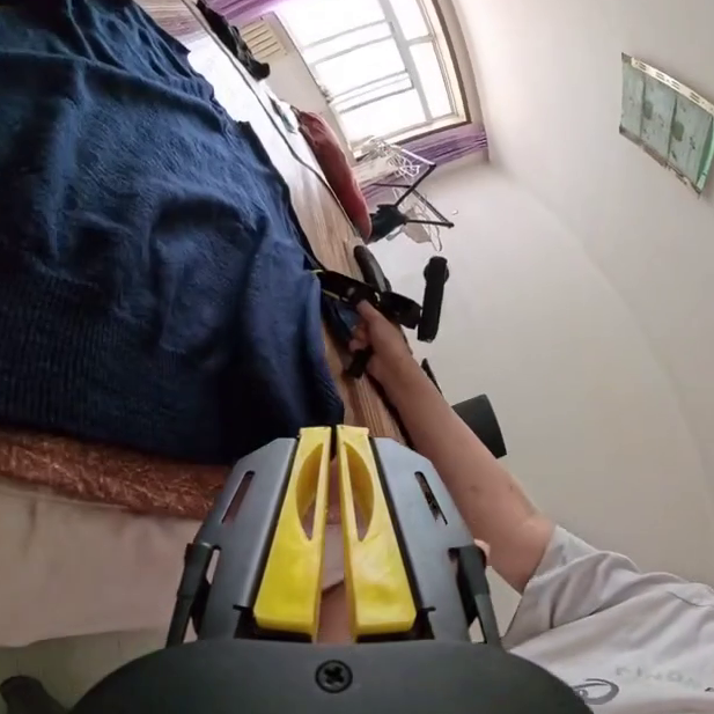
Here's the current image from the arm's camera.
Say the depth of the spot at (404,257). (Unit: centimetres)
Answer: 454 cm
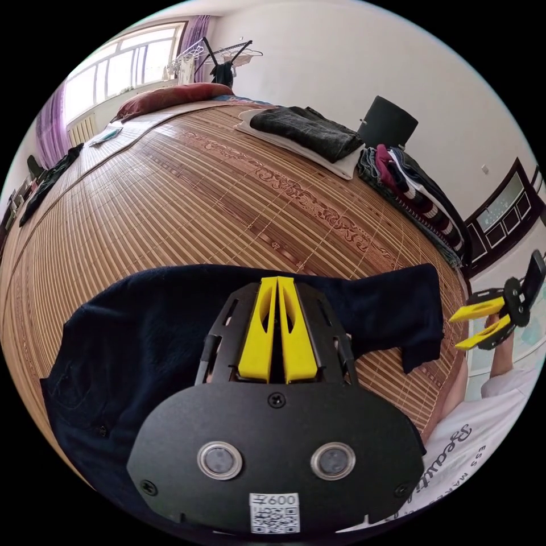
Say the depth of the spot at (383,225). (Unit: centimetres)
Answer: 29 cm
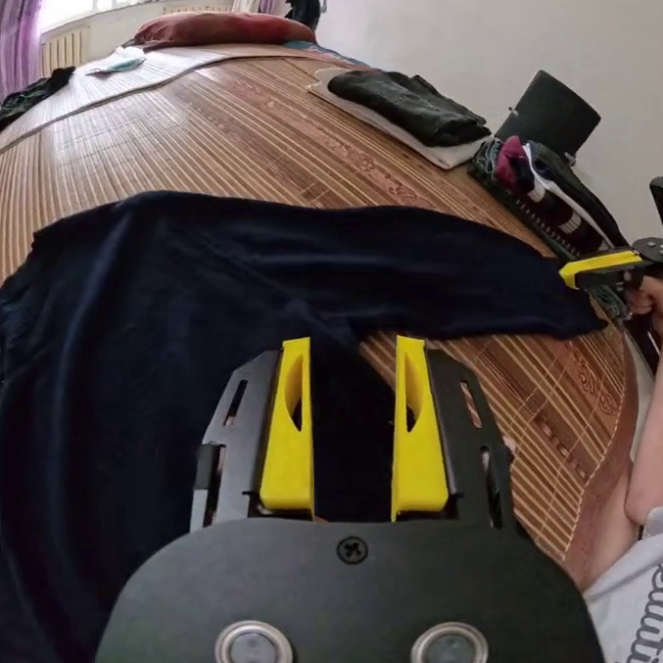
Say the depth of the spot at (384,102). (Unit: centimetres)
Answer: 41 cm
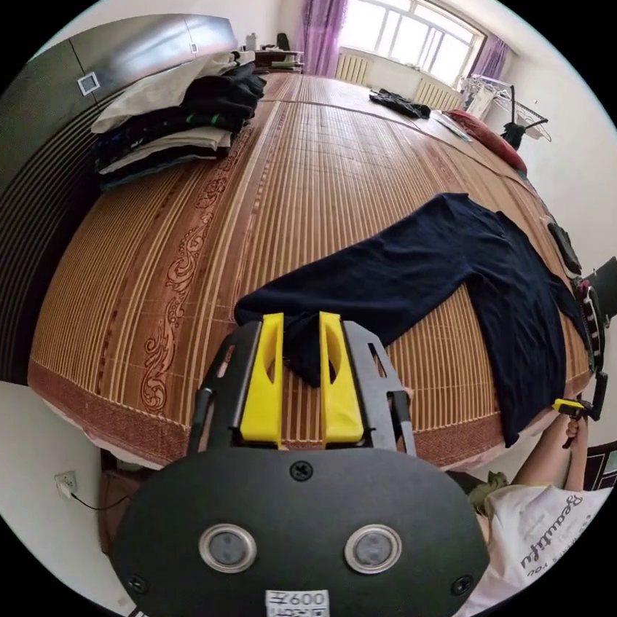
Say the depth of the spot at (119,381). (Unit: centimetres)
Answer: 22 cm
